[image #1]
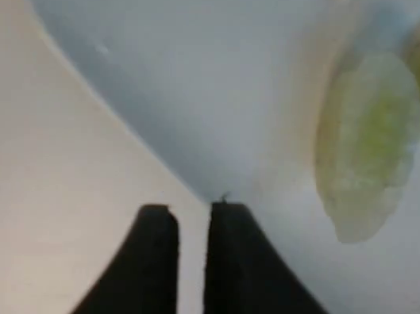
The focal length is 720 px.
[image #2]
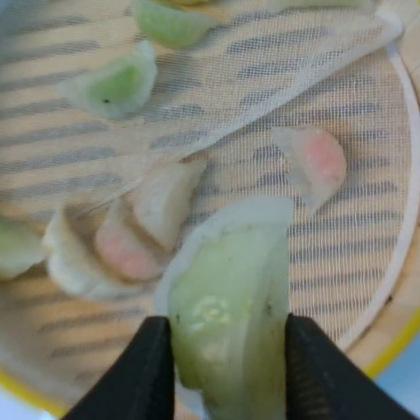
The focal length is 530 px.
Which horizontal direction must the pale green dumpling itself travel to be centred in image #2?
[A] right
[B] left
[A]
